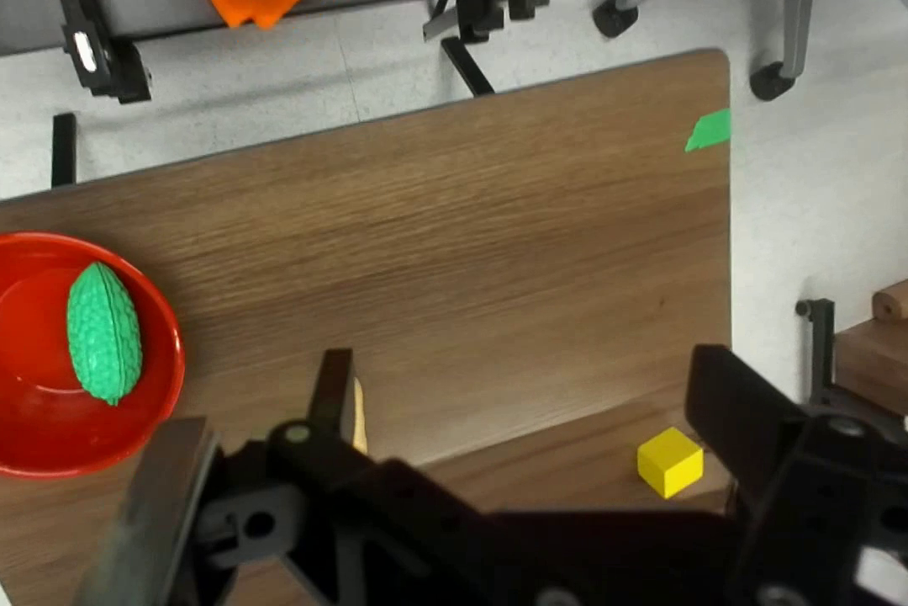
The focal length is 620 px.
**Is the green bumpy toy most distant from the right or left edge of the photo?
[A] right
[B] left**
A

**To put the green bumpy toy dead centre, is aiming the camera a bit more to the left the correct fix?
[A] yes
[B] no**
A

